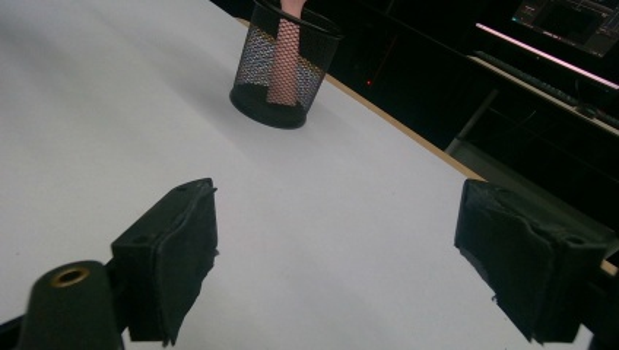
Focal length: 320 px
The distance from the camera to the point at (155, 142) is 22.1 centimetres.
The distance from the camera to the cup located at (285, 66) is 27.3 centimetres.
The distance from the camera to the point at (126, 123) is 22.5 centimetres.
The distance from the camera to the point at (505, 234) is 7.5 centimetres.
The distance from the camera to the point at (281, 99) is 29.2 centimetres.
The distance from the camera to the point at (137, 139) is 21.7 centimetres.
